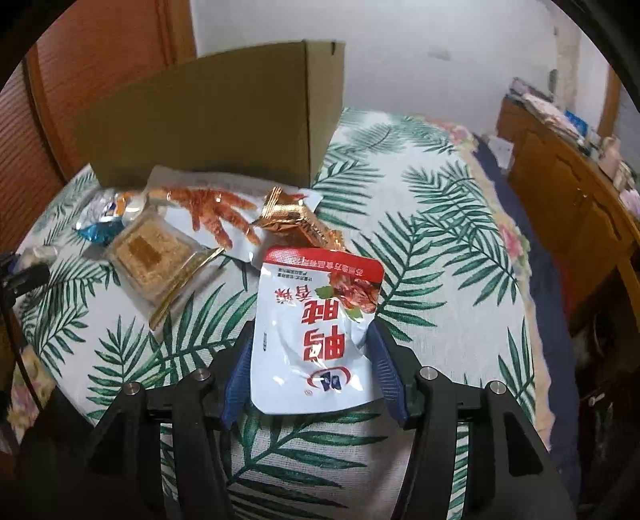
Find the depth of the gold wrapper at pixel x=292, y=218. (in cm) Round it. Spell it out.
Fourteen centimetres.
depth of the open cardboard box at pixel x=208, y=120
(in cm) Round it. Spell it out.
Sixteen centimetres.
Is the chicken-feet pack at pixel x=212, y=220 nearer the camera than point x=355, y=415, or is it the reverse?
Point x=355, y=415.
At what distance from the camera does the crumbly cake pack at pixel x=152, y=252 appear, in cm? Round it. Spell it out.
Fourteen centimetres.
Estimate the camera's range to point x=322, y=264. (in cm) Round it. Spell it out.
Thirteen centimetres.
Please identify which of point x=489, y=167 and point x=278, y=407 is nearest the camera.
Point x=278, y=407.
